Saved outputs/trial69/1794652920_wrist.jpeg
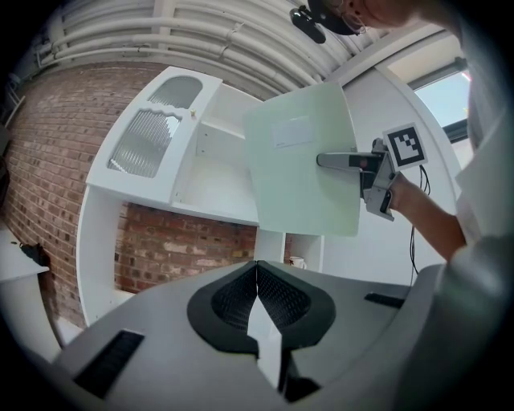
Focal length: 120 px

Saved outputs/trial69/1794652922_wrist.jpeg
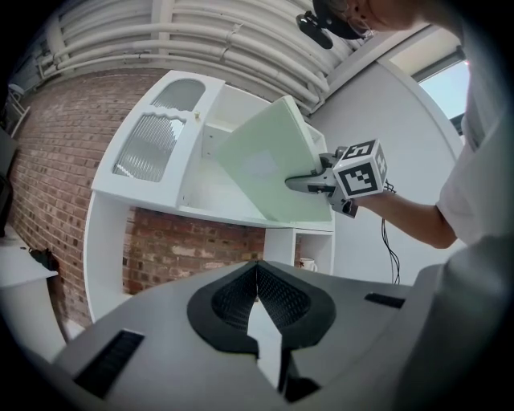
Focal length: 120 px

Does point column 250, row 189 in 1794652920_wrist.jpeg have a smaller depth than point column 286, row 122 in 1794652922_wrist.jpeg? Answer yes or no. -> No.
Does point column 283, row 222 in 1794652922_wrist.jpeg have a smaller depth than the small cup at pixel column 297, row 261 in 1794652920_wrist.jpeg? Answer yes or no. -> Yes.
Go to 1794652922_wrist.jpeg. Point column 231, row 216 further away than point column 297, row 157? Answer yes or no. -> Yes.
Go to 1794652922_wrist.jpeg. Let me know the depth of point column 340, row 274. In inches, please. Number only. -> 27.9
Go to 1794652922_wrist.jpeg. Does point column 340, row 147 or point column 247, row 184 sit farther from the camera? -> point column 247, row 184
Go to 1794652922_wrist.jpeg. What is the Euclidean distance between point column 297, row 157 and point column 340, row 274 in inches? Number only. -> 37.0
